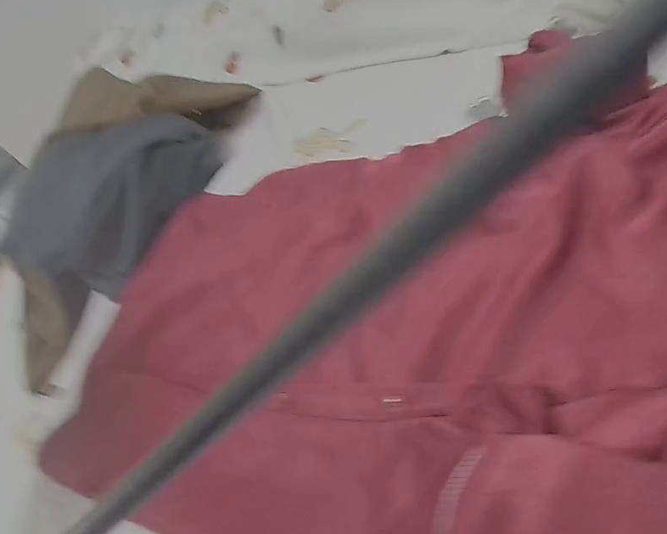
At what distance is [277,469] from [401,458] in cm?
9.0

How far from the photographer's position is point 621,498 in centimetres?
12.3

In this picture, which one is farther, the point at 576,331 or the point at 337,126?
the point at 337,126

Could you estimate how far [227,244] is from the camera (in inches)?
17.52

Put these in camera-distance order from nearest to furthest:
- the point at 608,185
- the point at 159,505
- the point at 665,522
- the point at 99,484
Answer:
the point at 665,522, the point at 608,185, the point at 159,505, the point at 99,484

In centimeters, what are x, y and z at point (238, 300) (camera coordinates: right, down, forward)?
(-8.4, 2.8, 39.6)

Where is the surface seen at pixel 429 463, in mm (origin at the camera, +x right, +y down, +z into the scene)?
(50, 108, 224)

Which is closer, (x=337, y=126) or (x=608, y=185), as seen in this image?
(x=608, y=185)

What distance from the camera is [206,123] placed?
67.5cm

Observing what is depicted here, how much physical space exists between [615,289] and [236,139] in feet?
1.73

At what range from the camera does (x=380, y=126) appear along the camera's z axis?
467 mm

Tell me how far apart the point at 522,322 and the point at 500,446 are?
10.2 centimetres

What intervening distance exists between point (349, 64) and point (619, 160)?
0.43 metres

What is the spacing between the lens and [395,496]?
22.2 centimetres

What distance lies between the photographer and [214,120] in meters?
0.67

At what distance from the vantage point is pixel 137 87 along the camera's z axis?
0.57 meters

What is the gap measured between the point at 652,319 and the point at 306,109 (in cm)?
48.6

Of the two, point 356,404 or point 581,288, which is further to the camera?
point 356,404

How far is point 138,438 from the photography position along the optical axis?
0.37m

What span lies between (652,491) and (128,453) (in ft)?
1.30

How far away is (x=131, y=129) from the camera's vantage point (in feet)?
1.76

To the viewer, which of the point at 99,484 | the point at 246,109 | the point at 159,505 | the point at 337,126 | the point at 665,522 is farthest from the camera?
the point at 246,109

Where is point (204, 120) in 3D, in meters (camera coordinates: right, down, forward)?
(-0.194, -0.215, 0.668)
